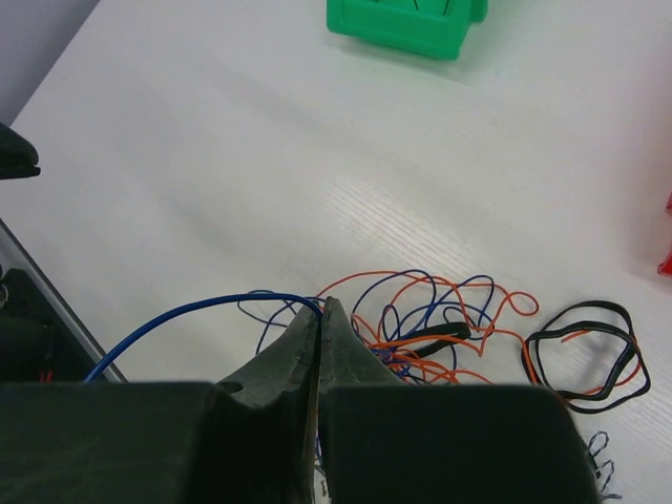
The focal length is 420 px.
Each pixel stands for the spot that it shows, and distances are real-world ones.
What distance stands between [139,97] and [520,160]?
40.2 centimetres

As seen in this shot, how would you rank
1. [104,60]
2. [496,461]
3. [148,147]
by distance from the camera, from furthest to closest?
[104,60] → [148,147] → [496,461]

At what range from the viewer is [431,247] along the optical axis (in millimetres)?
324

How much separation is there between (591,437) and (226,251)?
315mm

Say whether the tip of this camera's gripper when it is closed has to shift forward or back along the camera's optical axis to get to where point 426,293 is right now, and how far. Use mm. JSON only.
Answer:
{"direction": "forward", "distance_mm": 169}

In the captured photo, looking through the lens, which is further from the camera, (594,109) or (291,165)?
(291,165)

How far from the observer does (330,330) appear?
0.11 metres

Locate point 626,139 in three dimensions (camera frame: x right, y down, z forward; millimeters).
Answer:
(207, -83, 295)

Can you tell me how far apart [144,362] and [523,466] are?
1.367ft

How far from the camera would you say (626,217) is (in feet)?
0.94

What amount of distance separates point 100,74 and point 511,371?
1.767ft

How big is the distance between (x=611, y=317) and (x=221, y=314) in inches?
11.98

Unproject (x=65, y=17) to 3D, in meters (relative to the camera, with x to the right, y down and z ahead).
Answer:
(-0.345, -0.301, 0.520)

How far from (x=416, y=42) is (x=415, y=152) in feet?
0.28

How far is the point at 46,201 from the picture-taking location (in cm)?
47.3

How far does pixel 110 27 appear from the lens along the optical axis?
49.7 centimetres

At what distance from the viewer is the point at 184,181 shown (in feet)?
1.36

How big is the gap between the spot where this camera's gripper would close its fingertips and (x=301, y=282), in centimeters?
20.5

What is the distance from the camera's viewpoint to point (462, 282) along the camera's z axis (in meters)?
0.31

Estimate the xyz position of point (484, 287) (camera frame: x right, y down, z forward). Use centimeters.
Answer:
(10.8, 2.4, 30.6)

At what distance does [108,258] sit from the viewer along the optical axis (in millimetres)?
426

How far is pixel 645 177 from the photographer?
0.29m

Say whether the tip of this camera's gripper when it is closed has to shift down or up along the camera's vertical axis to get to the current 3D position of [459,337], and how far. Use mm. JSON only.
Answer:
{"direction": "down", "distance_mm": 41}

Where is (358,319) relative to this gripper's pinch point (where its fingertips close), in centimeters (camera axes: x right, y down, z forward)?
(2.1, 3.1, 17.2)

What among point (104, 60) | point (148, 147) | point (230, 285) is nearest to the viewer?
point (230, 285)

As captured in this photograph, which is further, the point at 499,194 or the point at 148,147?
the point at 148,147
